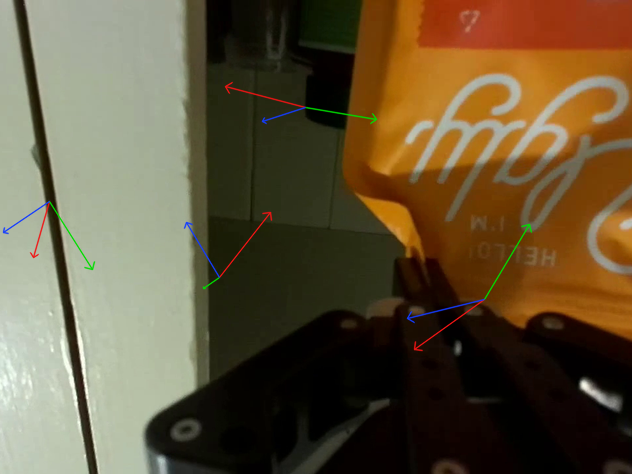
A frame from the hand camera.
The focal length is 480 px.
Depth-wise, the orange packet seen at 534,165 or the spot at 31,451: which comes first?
the orange packet seen at 534,165
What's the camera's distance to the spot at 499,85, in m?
around 0.152 metres
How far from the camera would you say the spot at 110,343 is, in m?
around 0.184 metres
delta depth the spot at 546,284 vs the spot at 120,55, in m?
around 0.024 metres
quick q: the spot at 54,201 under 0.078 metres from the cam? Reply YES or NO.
NO
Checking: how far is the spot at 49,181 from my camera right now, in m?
around 0.157 metres
